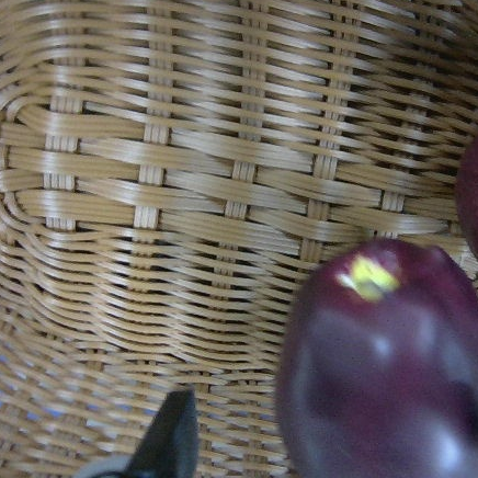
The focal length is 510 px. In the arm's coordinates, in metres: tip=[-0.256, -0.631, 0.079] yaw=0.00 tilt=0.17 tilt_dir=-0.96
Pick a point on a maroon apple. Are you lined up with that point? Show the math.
Maroon apple: pixel (391, 376)
Where the gripper would land: (348, 400)
Offset right in the picture ≈ 0.012 m
Offset up in the picture ≈ 0.011 m
Picture right, in the arm's axes = (cos(yaw), sin(yaw)) = (cos(0.00), sin(0.00)) = (1.000, 0.000)
Picture up, in the arm's axes = (-sin(yaw), cos(yaw)) = (0.000, 1.000)
Move = offset right · picture right + offset up · picture up = 0.012 · (1.000, 0.000) + 0.011 · (0.000, 1.000) = (0.012, 0.011) m
Target = tip + move = (-0.256, -0.631) + (0.012, 0.011) = (-0.244, -0.620) m
Length of the move = √(0.012² + 0.011²) = 0.016 m
Lined up (within 0.02 m)? 0.016 < 0.02, so yes
